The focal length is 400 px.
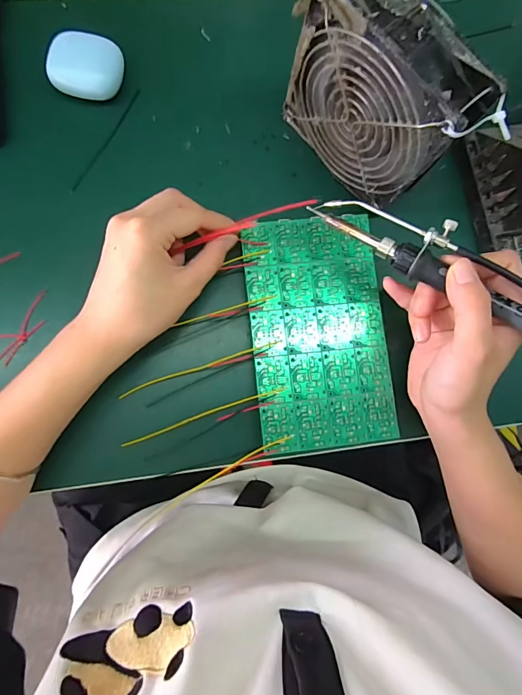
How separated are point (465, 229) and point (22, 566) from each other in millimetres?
1174

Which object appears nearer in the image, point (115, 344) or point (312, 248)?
point (115, 344)

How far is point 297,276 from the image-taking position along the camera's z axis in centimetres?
30.5

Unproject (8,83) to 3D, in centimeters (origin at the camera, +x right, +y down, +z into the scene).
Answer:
(-19.9, -20.9, 30.0)

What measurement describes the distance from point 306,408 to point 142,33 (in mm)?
341

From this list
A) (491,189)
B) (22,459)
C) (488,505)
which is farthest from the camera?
(491,189)

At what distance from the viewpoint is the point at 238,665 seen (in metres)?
0.200

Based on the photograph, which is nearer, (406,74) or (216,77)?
(406,74)

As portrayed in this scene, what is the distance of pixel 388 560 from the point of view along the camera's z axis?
281mm

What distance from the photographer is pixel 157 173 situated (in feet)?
1.036

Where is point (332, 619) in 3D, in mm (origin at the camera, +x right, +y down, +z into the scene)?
(38, 144, 219)

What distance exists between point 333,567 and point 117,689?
0.140m

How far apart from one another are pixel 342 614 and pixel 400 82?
294 mm

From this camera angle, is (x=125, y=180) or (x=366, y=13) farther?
(x=125, y=180)

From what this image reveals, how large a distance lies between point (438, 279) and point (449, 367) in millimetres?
55

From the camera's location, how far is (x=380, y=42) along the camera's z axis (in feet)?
0.691

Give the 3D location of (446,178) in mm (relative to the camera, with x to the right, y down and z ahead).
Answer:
(163, -150, 345)

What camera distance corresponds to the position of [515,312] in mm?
233

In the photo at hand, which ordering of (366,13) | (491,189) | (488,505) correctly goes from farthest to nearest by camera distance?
(491,189), (488,505), (366,13)

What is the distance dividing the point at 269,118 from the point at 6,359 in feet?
0.925

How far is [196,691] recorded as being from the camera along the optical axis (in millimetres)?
185

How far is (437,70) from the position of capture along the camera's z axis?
0.218 m

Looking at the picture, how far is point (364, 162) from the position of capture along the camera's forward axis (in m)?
0.289
